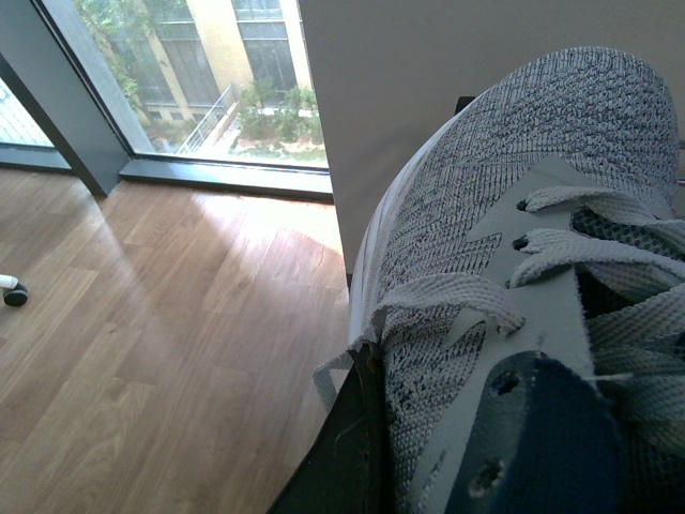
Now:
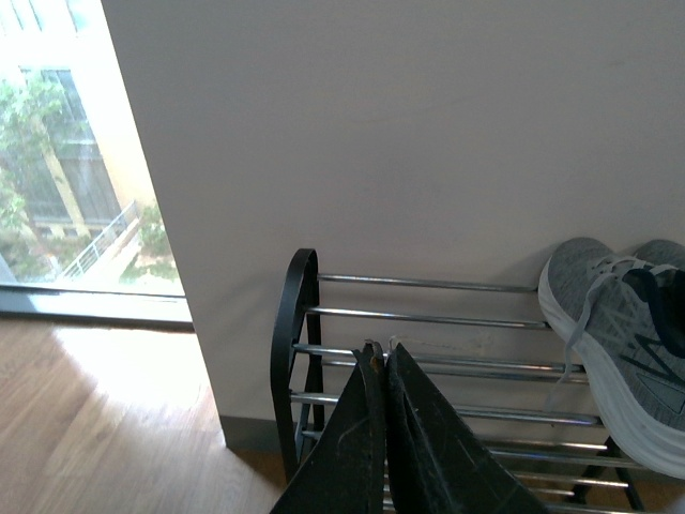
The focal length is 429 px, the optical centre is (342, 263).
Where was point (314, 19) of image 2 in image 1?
out of view
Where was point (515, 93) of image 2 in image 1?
out of view
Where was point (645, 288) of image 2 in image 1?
out of view
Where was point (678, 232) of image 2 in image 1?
out of view
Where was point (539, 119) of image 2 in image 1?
out of view
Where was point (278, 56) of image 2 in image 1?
out of view
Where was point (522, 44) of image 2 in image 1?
out of view
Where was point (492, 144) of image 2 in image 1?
out of view
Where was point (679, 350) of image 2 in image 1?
out of view
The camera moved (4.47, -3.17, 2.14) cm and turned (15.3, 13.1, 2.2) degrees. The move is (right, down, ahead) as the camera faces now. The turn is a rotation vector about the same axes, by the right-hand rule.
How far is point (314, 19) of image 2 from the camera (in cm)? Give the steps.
In image 1: out of view, so can't triangulate
Depth ~ 38.1 cm
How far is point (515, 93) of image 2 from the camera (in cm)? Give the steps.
In image 1: out of view, so can't triangulate
Depth ~ 40.5 cm
